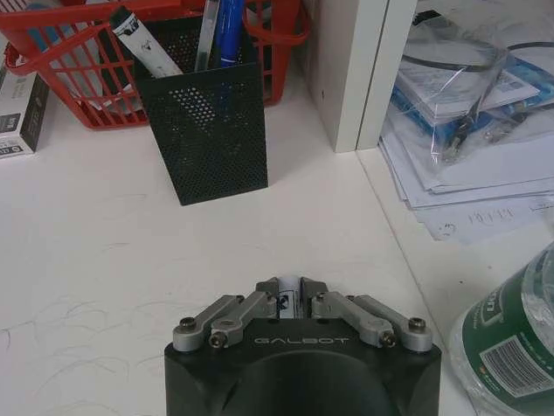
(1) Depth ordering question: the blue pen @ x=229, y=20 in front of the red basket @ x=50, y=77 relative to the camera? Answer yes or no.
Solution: Yes
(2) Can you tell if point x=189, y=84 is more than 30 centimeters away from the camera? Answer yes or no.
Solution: No
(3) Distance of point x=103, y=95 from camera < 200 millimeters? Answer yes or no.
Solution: No
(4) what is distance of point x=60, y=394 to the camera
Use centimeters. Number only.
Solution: 18.9
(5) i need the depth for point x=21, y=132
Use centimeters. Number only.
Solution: 29.4
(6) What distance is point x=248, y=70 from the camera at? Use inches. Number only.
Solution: 7.6
